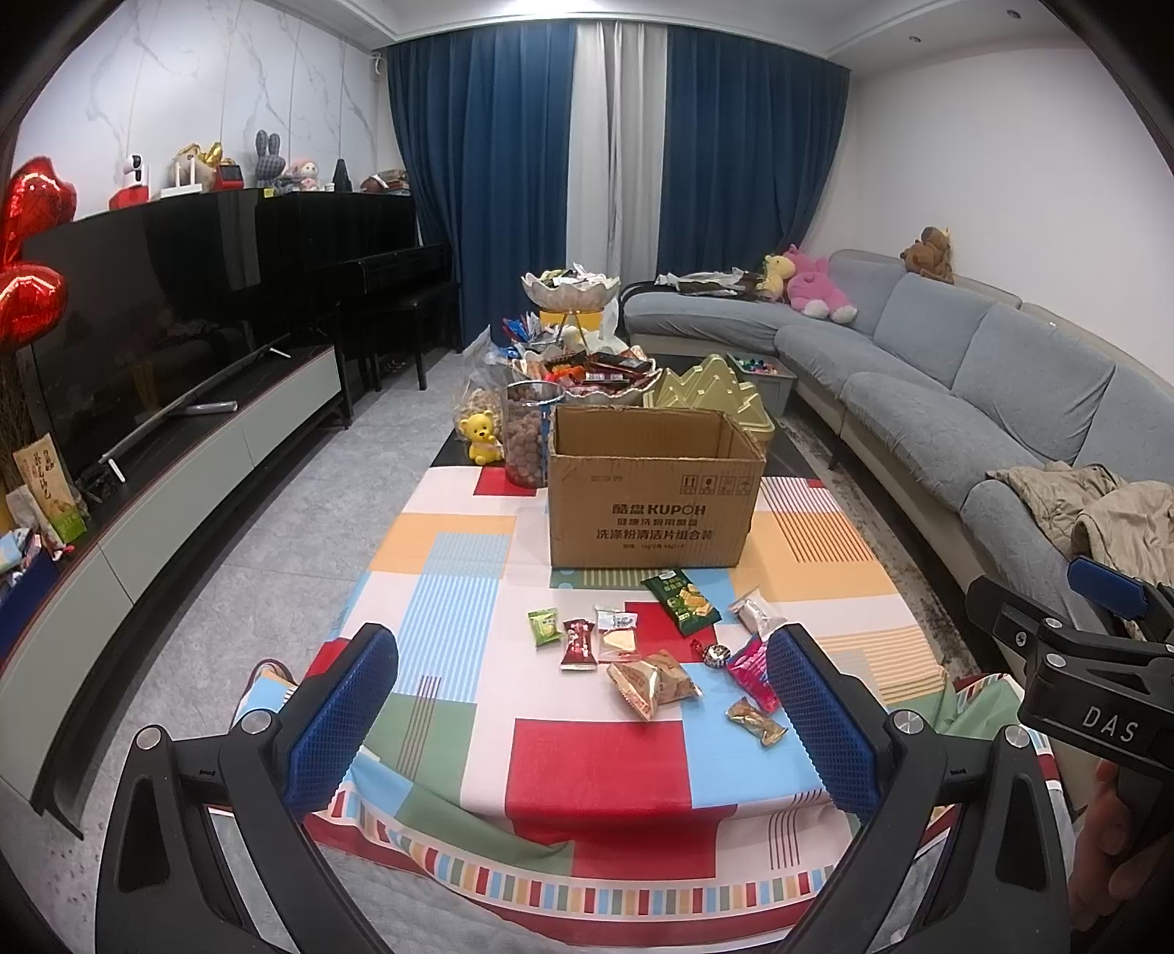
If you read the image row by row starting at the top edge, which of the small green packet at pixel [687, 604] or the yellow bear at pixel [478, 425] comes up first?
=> The yellow bear
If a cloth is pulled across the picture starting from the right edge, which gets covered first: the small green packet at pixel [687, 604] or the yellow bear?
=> The small green packet
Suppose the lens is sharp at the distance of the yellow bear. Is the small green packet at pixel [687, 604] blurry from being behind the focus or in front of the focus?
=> In front of the focus
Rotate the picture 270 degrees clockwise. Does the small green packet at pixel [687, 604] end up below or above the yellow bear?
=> Above
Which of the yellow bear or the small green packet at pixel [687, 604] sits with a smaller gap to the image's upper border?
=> The yellow bear
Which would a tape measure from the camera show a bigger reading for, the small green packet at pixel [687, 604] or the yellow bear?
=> The yellow bear
